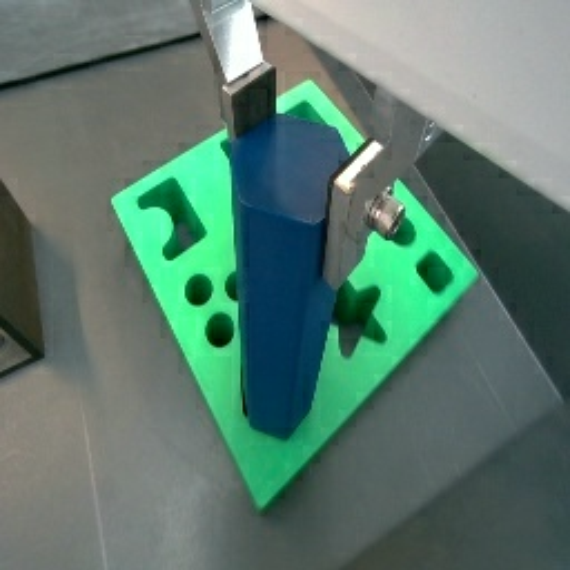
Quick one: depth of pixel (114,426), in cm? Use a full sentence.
Seen from the camera, pixel (114,426) lies at a depth of 27.9 centimetres.
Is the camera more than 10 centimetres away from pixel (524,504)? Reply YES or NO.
YES
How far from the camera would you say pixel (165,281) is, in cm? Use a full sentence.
Along the camera's viewing axis, pixel (165,281) is 27.4 centimetres out.
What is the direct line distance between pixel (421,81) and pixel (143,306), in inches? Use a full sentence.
The 3D distance between pixel (421,81) and pixel (143,306) comes to 11.7 inches.
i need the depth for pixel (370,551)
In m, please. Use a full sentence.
Pixel (370,551) is at a depth of 0.253 metres.
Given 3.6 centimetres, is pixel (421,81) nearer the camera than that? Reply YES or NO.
NO
